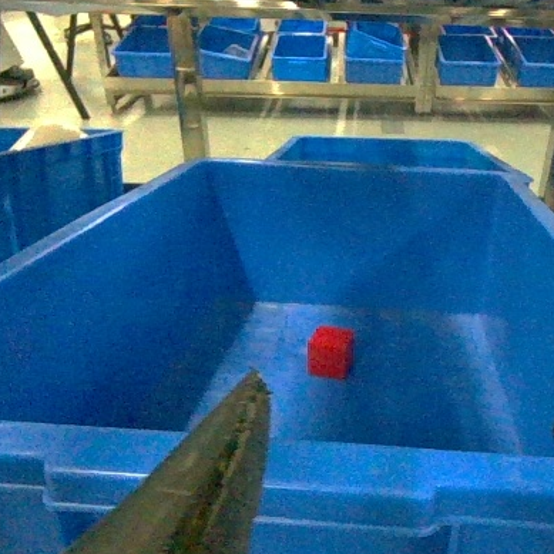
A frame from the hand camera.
- the deep blue plastic crate @ (322, 473) relative to the jaws, all three axes please
Tell me briefly.
- The move is 2 cm to the left, 7 cm down and 4 cm forward.
